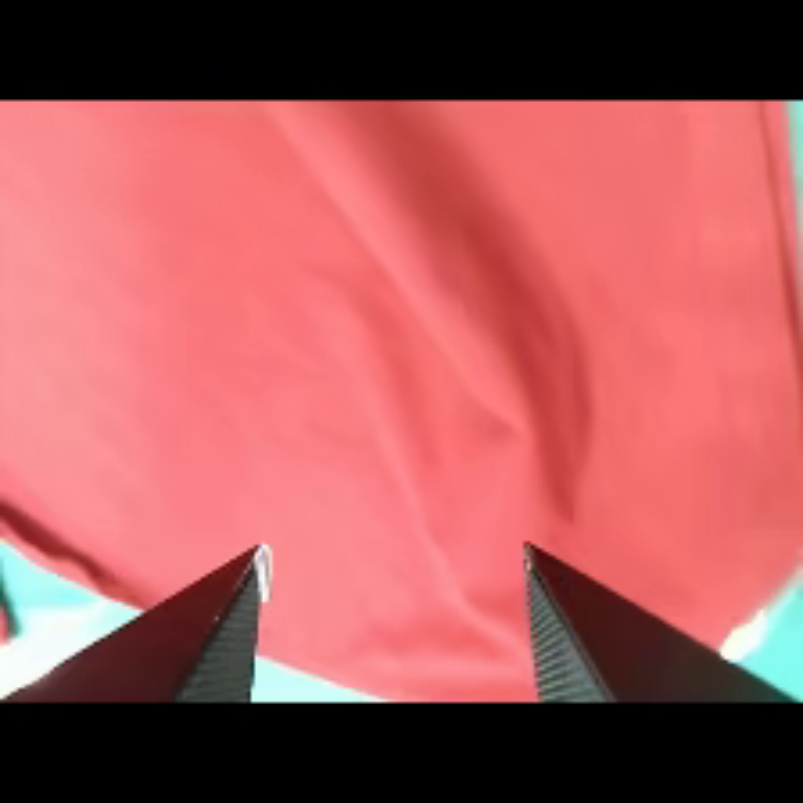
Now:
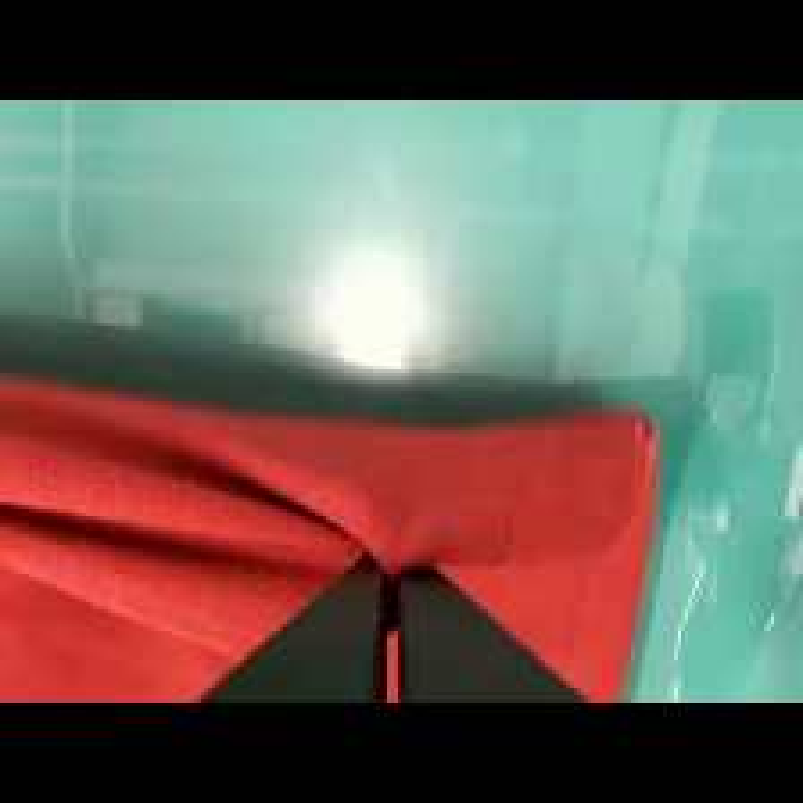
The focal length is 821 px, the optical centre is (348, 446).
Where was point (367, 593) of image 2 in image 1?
on the gripper
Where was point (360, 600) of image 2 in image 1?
on the gripper
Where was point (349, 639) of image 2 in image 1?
on the gripper
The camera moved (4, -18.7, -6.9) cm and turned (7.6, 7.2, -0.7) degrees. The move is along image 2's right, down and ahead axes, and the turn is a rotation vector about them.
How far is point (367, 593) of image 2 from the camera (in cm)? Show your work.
Same point in image 1: it moves with the camera, so can't triangulate
Depth by eye ≈ 14.0 cm
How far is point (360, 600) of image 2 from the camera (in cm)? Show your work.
Same point in image 1: it moves with the camera, so can't triangulate
Depth by eye ≈ 13.7 cm
